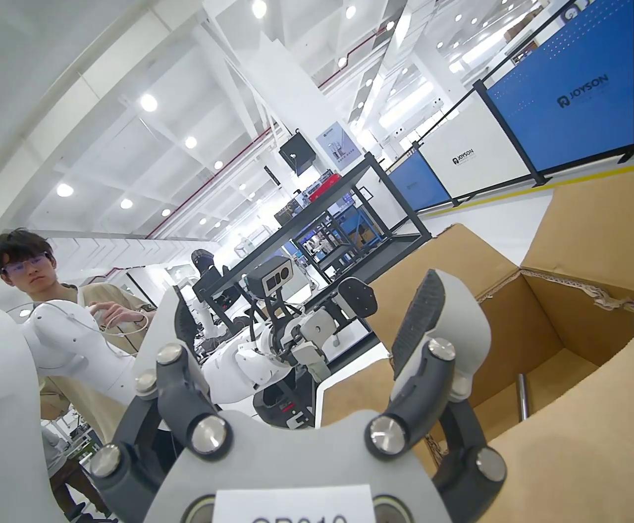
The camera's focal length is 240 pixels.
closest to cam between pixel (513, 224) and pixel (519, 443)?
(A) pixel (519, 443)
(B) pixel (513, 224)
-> (A) pixel (519, 443)
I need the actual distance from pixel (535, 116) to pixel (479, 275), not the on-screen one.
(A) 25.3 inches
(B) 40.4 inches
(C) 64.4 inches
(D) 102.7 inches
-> (D) 102.7 inches
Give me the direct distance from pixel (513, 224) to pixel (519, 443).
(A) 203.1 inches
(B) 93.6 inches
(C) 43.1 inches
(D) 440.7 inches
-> (B) 93.6 inches
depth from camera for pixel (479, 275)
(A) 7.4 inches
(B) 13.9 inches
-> (B) 13.9 inches
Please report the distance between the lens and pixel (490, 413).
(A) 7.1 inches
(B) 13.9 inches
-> (B) 13.9 inches
